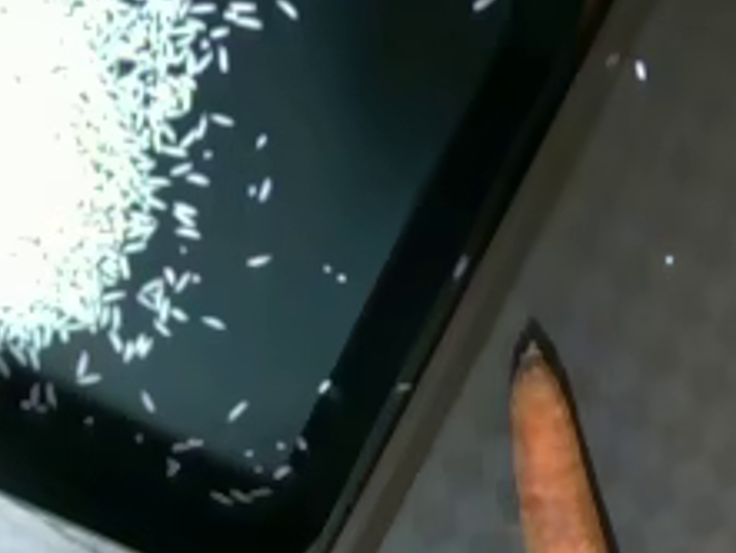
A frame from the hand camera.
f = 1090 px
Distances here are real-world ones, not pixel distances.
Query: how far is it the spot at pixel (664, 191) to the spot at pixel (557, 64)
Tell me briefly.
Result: roughly 49 mm
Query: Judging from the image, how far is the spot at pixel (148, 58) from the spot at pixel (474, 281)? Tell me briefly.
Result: I'd say 107 mm.
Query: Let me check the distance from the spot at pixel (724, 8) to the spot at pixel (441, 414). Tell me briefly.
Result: Estimated: 141 mm.
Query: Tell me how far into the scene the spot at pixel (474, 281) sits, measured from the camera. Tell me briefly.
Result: Depth: 301 mm.
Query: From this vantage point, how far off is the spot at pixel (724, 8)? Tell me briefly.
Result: The spot at pixel (724, 8) sits about 307 mm away.
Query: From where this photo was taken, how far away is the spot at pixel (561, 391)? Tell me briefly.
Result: About 306 mm from the camera.
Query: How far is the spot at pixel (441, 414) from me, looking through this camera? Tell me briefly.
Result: Depth: 303 mm.
